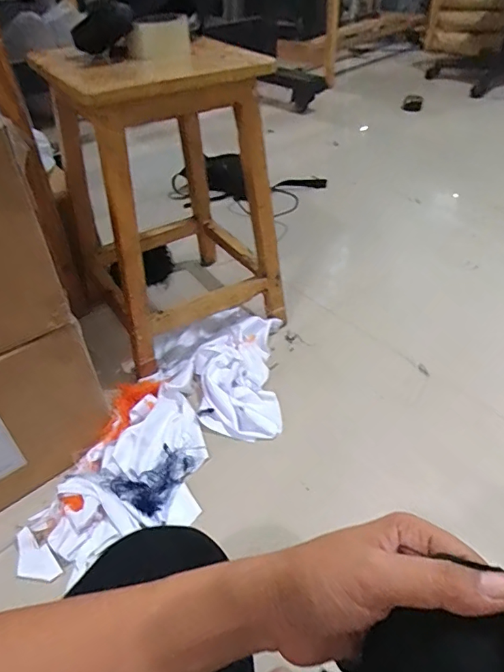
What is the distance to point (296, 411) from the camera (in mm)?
836

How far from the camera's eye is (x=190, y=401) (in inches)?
34.42

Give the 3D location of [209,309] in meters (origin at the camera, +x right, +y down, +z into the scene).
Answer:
(-0.080, -0.050, 0.898)

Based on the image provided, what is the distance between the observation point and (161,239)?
3.591 ft

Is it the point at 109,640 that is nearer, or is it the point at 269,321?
the point at 109,640

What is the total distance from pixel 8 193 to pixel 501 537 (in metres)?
0.767

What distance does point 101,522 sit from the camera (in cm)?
67.4

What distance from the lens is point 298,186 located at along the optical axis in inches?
59.01

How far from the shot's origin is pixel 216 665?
293 mm

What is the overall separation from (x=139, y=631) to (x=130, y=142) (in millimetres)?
1247

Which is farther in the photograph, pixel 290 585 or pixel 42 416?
pixel 42 416

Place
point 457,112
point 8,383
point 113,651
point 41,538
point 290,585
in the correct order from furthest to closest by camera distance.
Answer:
point 457,112
point 41,538
point 8,383
point 113,651
point 290,585

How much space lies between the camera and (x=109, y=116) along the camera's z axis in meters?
0.594

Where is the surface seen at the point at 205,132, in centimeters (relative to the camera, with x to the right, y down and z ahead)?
(-15.1, -66.5, 156.1)

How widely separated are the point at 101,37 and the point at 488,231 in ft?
3.349

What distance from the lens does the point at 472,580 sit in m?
0.227

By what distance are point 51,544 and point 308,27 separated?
265.3 cm

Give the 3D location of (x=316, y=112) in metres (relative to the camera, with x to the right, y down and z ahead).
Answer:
(0.278, -0.966, 2.061)

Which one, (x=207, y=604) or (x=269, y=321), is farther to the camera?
(x=269, y=321)

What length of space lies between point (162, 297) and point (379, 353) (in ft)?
1.736

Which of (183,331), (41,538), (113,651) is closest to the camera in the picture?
(113,651)

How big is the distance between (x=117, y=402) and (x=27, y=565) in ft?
0.929

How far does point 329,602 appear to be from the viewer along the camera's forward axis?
246mm
